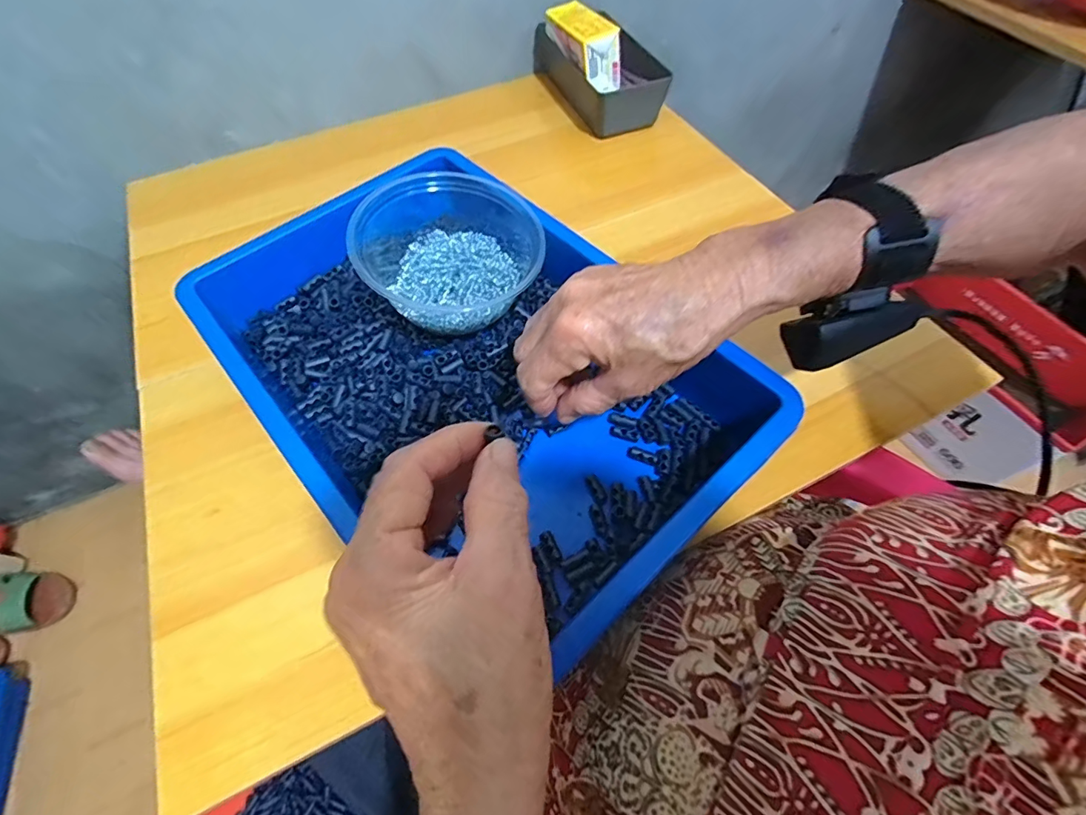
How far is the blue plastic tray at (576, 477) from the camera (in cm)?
33.0
